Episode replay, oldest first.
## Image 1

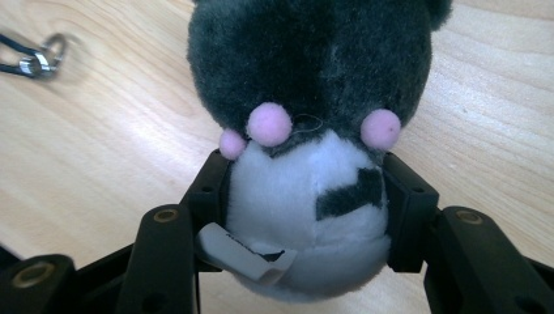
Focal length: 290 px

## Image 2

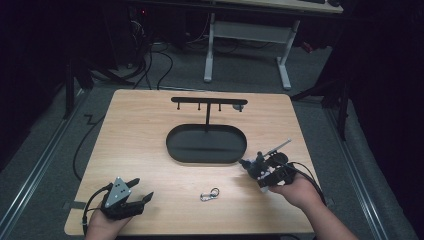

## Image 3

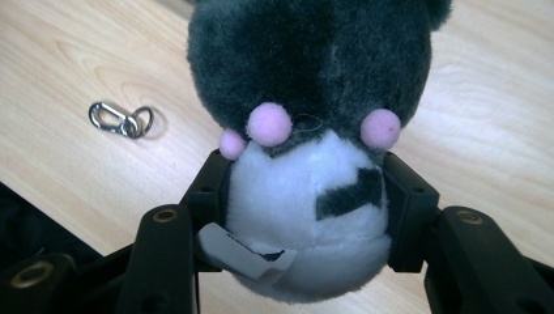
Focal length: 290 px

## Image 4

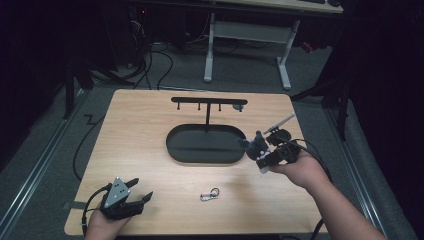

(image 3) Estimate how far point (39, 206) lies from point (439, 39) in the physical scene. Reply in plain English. I'd say 37.4 centimeters.
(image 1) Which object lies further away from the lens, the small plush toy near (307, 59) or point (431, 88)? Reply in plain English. point (431, 88)
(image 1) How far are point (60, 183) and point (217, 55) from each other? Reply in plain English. That's roughly 16.8 centimeters.
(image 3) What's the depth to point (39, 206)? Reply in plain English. 26.0 centimeters from the camera.
